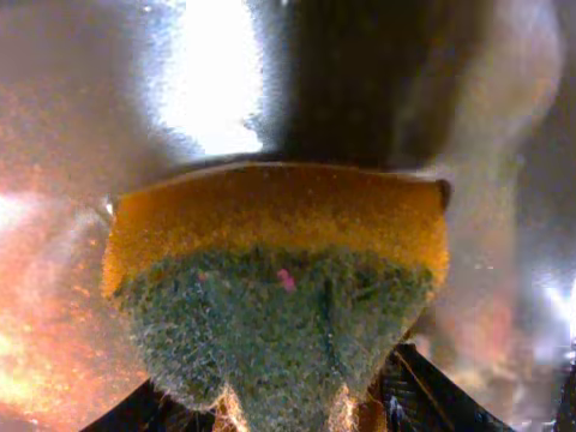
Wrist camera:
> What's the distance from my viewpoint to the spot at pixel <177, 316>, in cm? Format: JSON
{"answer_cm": 6.1}
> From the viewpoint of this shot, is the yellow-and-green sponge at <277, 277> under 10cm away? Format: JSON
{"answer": true}
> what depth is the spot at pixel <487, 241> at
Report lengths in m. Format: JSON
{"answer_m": 0.076}
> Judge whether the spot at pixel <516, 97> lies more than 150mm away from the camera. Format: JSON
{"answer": false}
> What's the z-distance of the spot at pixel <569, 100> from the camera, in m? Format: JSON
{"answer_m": 0.062}
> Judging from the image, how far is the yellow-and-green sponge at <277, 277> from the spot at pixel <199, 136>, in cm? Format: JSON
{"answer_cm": 2.8}
